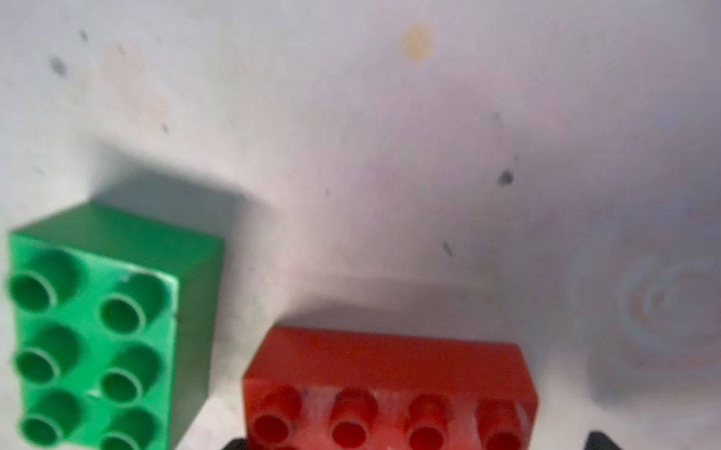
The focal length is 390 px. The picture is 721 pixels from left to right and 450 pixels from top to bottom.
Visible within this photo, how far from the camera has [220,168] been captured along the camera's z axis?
3.64 inches

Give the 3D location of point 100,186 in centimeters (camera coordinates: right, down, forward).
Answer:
(-5.9, -0.8, 9.8)

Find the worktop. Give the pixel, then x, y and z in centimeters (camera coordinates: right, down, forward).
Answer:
[446, 49], at (1.8, -3.3, 7.8)

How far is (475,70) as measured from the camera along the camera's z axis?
7.8 centimetres

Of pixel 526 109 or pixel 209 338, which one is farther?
pixel 209 338

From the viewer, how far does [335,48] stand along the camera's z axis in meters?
0.081

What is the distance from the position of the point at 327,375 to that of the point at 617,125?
8.1cm

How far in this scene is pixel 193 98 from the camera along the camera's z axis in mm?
88

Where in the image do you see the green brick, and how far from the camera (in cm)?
(109,345), 8.9 cm

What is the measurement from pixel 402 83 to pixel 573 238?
0.169 feet

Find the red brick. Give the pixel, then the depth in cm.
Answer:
(389, 430), 8.7 cm

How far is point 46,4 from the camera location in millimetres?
86

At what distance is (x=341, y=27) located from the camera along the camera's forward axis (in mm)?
79

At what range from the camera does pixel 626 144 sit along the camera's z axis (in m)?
0.079

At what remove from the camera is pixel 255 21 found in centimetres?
8.1

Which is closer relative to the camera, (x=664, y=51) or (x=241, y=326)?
(x=664, y=51)

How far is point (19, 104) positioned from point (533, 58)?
109mm

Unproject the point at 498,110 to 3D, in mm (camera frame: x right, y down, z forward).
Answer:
(30, -23, 80)
